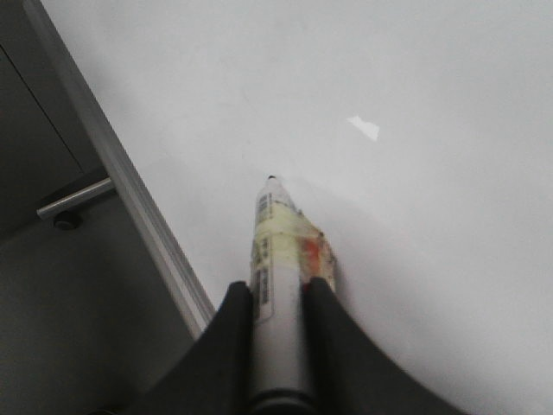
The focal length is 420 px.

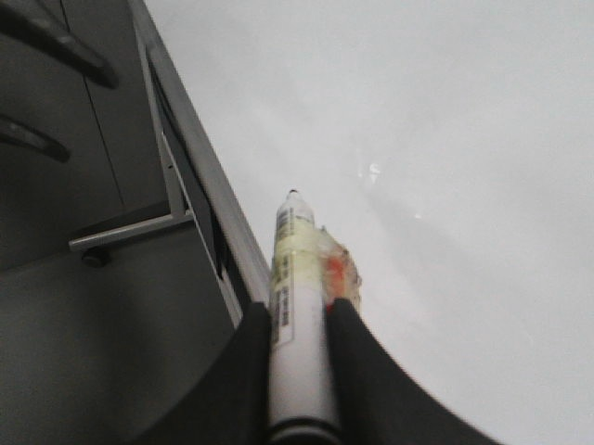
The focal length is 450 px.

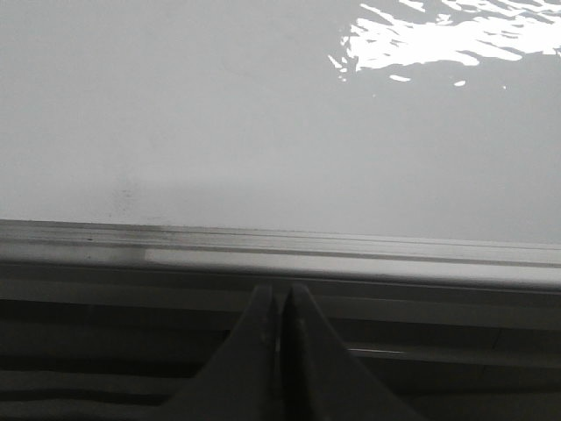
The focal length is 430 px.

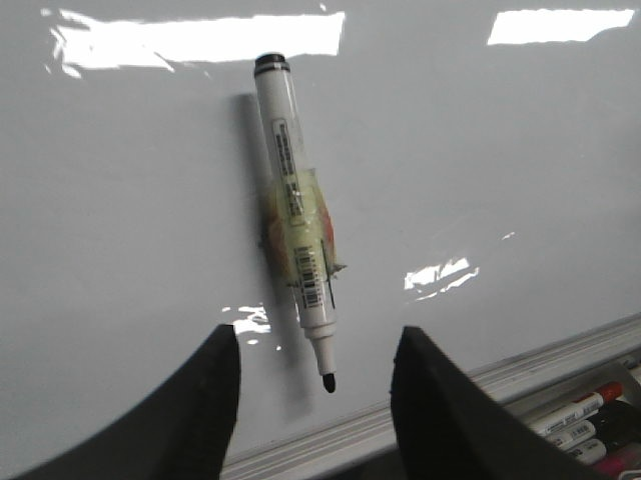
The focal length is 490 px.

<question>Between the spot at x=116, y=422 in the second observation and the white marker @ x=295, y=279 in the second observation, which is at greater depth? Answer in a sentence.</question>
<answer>Of the spot at x=116, y=422 in the second observation and the white marker @ x=295, y=279 in the second observation, the one sitting further away is the spot at x=116, y=422 in the second observation.</answer>
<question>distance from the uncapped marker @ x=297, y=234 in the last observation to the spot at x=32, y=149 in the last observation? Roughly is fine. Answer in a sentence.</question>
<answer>The uncapped marker @ x=297, y=234 in the last observation and the spot at x=32, y=149 in the last observation sit about 100 mm from each other.</answer>
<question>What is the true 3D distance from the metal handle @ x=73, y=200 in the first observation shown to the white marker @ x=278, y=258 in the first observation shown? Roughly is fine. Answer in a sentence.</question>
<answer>The 3D distance between the metal handle @ x=73, y=200 in the first observation shown and the white marker @ x=278, y=258 in the first observation shown comes to 1334 mm.</answer>
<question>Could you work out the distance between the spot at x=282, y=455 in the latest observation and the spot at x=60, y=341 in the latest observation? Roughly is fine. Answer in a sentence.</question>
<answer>The Euclidean distance from the spot at x=282, y=455 in the latest observation to the spot at x=60, y=341 in the latest observation measures 97 mm.</answer>
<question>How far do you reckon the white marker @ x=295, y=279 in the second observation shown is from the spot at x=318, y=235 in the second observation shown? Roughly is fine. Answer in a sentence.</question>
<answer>The spot at x=318, y=235 in the second observation shown lies at a distance from the white marker @ x=295, y=279 in the second observation shown of about 28 mm.</answer>
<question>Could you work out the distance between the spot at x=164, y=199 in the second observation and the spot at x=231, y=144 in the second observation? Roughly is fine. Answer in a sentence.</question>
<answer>The spot at x=164, y=199 in the second observation and the spot at x=231, y=144 in the second observation are 1024 mm apart.</answer>
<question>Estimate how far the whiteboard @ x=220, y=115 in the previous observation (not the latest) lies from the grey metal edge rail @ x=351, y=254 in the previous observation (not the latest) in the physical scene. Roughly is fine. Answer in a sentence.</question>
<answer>The vector from the grey metal edge rail @ x=351, y=254 in the previous observation (not the latest) to the whiteboard @ x=220, y=115 in the previous observation (not the latest) has a length of 94 mm.</answer>
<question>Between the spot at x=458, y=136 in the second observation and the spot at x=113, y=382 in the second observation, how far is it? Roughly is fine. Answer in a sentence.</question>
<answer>The straight-line distance between the spot at x=113, y=382 in the second observation and the spot at x=458, y=136 in the second observation is 1147 mm.</answer>
